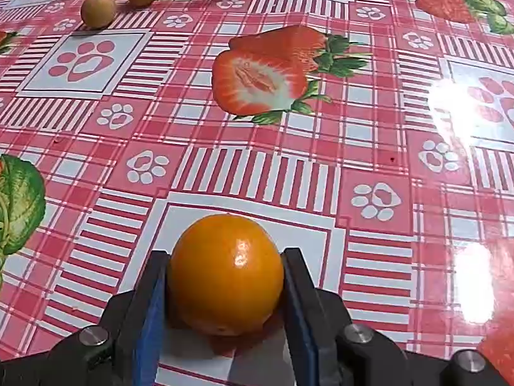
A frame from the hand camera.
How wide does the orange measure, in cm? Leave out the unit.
3.3
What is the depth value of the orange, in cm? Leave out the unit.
9.9
